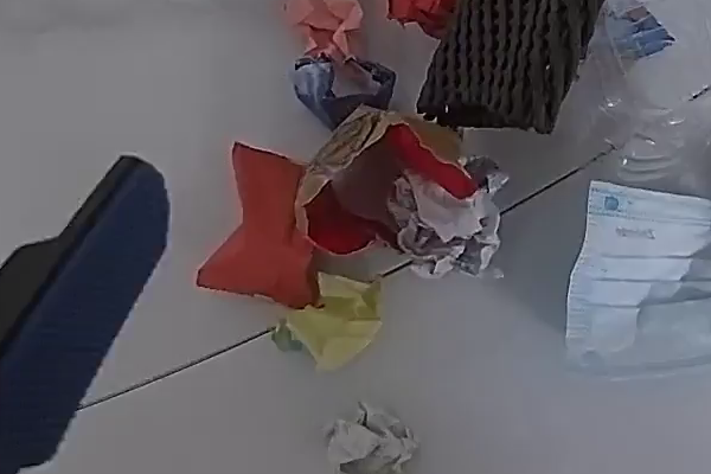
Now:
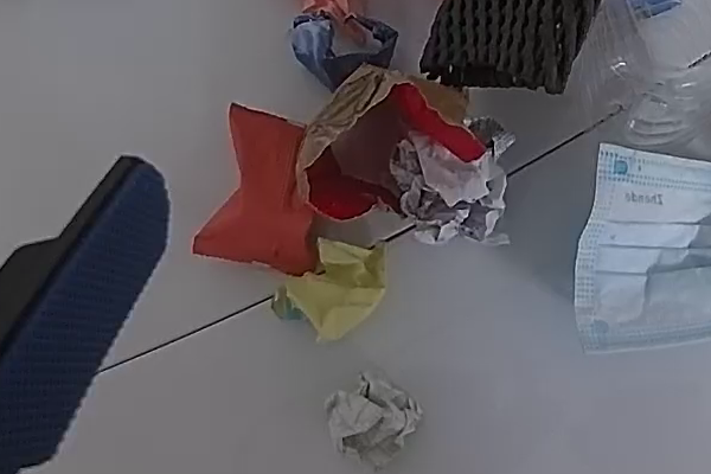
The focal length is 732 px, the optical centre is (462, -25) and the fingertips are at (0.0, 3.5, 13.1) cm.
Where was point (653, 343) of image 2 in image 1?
[646, 372]
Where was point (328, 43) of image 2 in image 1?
[329, 84]
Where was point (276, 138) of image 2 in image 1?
[277, 175]
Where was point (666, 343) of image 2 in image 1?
[659, 372]
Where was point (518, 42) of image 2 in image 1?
[509, 83]
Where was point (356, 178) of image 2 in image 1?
[354, 214]
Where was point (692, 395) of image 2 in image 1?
[686, 422]
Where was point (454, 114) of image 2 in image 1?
[449, 153]
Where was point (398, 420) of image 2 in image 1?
[395, 447]
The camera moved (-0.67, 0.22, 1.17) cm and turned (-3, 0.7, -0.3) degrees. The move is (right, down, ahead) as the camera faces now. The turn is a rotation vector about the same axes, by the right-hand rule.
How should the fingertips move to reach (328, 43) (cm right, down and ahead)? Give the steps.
Same point in image 1: (329, 84)
Lens distortion: small
With the camera's turn undone = (329, 84) rotated by (3, -0.7, 0.3) degrees = (320, 45)
Parallax in x = 320 - 328 = -8 px, too small to triangulate
Depth by eye ≈ 33.9 cm
Right of the camera = (x - centre x) * depth / focal length = (328 - 462) * 33.9 / 732 = -6.2 cm
Down from the camera = (y - centre y) * depth / focal length = (43 - (-25)) * 33.9 / 732 = 3.1 cm
From the fingertips = (right, down, depth) - fingertips = (-6.2, 3.1, 33.9) - (0.0, 3.5, 13.1) = (-6.2, -0.4, 20.8) cm
Between the fingers? no
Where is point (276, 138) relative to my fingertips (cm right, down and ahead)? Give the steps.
Same point in image 1: (277, 175)
Lens distortion: small
With the camera's turn undone = (277, 175) rotated by (3, -0.7, 0.3) degrees = (269, 134)
Parallax in x = 269 - 276 = -7 px, too small to triangulate
Depth by eye ≈ 32.4 cm
Right of the camera ≈ -8.6 cm
Down from the camera ≈ 7.5 cm
From the fingertips = (right, down, depth) - fingertips = (-8.6, 7.5, 32.4) - (0.0, 3.5, 13.1) = (-8.6, 4.0, 19.3) cm
Between the fingers? no
